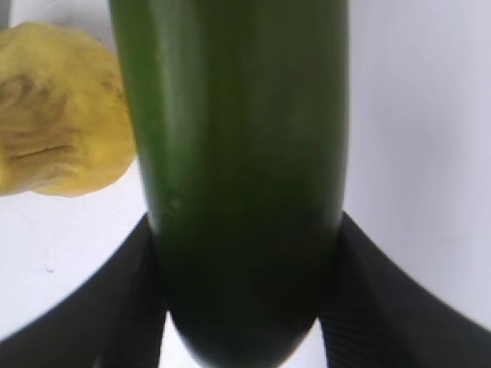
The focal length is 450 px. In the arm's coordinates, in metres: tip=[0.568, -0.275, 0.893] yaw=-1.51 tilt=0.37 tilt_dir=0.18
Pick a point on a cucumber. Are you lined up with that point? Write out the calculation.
Cucumber: at (230, 123)
Where the gripper would land: (245, 237)
Offset right in the picture ≈ -0.002 m
Offset up in the picture ≈ 0.031 m
Picture right, in the arm's axes = (cos(yaw), sin(yaw)) = (cos(-1.51), sin(-1.51)) = (0.061, -0.998)
Picture up, in the arm's axes = (-sin(yaw), cos(yaw)) = (0.998, 0.061)
Move = offset right · picture right + offset up · picture up = -0.002 · (0.061, -0.998) + 0.031 · (0.998, 0.061) = (0.031, 0.004) m
Target = tip + move = (0.568, -0.275) + (0.031, 0.004) = (0.599, -0.271) m
Distance to move = √(0.031² + 0.004²) = 0.031 m
Lined up (within 0.02 m)? 0.031 ≥ 0.02, so no
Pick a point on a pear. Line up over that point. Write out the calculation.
Pear: at (47, 114)
Where the gripper would land: (245, 237)
Offset right in the picture ≈ -0.068 m
Offset up in the picture ≈ 0.033 m
Picture right, in the arm's axes = (cos(yaw), sin(yaw)) = (cos(-1.51), sin(-1.51)) = (0.061, -0.998)
Picture up, in the arm's axes = (-sin(yaw), cos(yaw)) = (0.998, 0.061)
Move = offset right · picture right + offset up · picture up = -0.068 · (0.061, -0.998) + 0.033 · (0.998, 0.061) = (0.029, 0.070) m
Target = tip + move = (0.568, -0.275) + (0.029, 0.070) = (0.597, -0.205) m
Distance to move = √(0.029² + 0.070²) = 0.076 m
Lined up before moving (within 0.02 m)? 0.076 ≥ 0.02, so no
